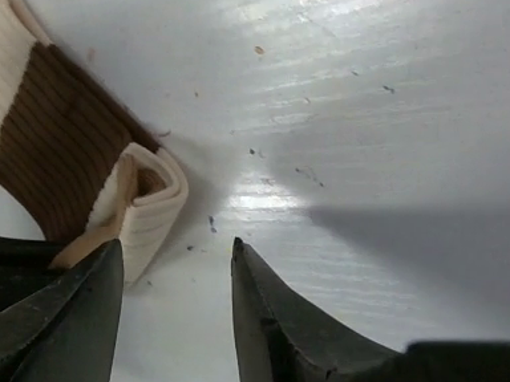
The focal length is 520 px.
- Would a 1 centimetre advance of the TCP along its approach vector fall short of the folded cuff at [150, 202]?
- Yes.
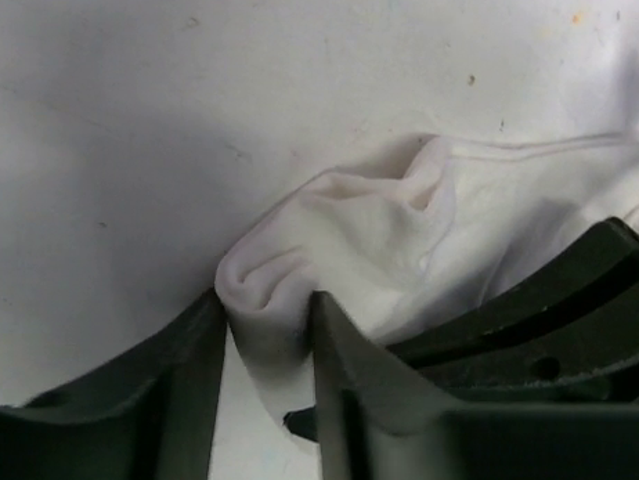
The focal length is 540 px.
- Would a 6 centimetres advance of the TCP along its approach vector fall short of the white sock at [443, 227]?
- No.
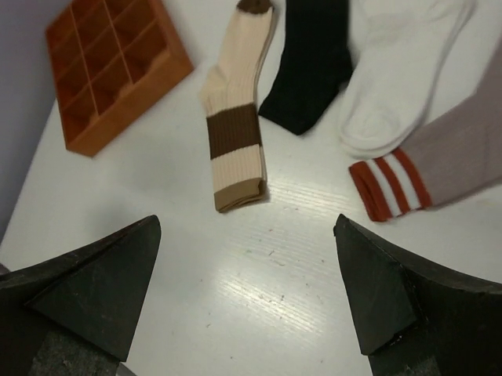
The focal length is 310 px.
- Would a 24 centimetres advance of the TCP along its approach vector fall short of the red-striped cuff?
- No.
